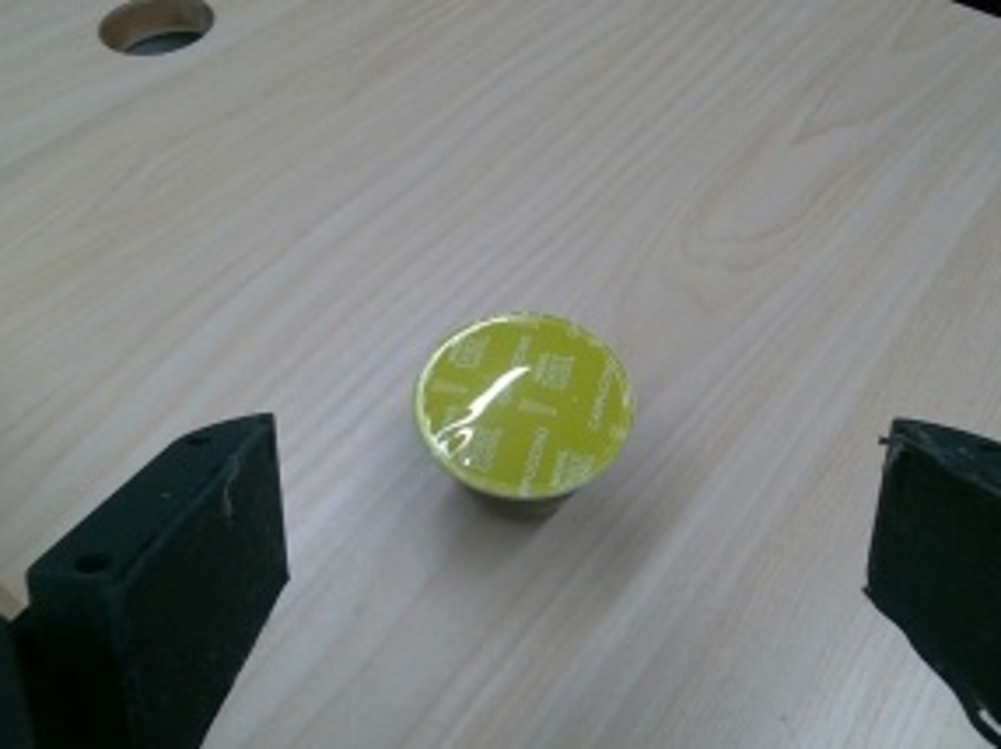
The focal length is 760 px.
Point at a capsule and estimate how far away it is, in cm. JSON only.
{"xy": [523, 407], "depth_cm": 18.4}
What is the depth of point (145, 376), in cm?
23.0
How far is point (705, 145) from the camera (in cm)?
29.4
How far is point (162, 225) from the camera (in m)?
0.266
